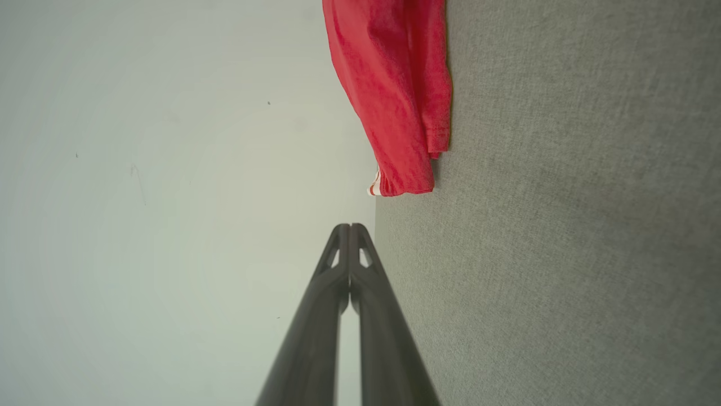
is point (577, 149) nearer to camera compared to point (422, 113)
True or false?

true

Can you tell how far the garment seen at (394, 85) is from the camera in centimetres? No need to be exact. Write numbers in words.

seventeen centimetres

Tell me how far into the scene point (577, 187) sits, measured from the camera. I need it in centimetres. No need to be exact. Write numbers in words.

eleven centimetres

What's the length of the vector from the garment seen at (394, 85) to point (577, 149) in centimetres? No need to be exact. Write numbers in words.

eleven centimetres

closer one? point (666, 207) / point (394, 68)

point (666, 207)

